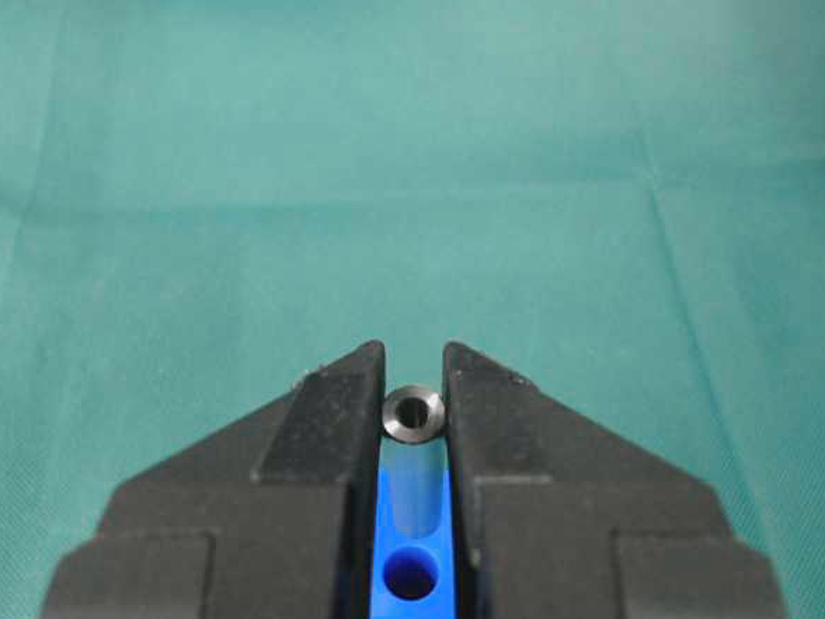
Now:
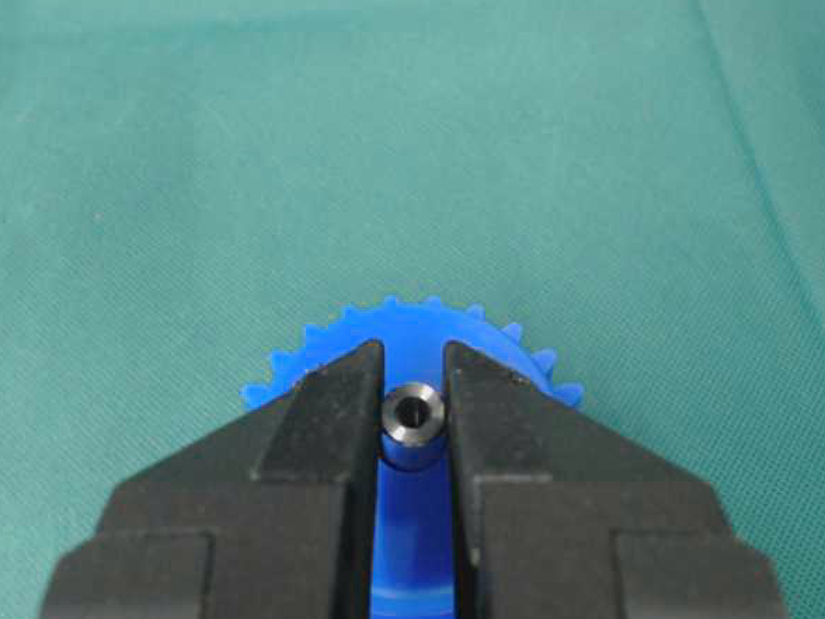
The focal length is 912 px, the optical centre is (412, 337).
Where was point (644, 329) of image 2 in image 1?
hidden
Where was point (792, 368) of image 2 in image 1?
hidden
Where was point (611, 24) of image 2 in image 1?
[584, 222]
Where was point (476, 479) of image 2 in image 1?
on the gripper
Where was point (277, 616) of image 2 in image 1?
on the gripper
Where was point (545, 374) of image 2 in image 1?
hidden
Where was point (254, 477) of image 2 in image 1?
on the gripper
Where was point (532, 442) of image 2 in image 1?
on the gripper
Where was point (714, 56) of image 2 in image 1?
[667, 253]
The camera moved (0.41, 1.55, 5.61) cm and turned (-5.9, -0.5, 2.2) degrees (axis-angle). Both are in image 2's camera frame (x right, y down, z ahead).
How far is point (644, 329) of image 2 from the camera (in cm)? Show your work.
Same point in image 1: hidden, so can't triangulate
Estimated depth ≈ 23.0 cm
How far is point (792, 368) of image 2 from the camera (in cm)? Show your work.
Same point in image 1: hidden, so can't triangulate
Estimated depth ≈ 22.4 cm
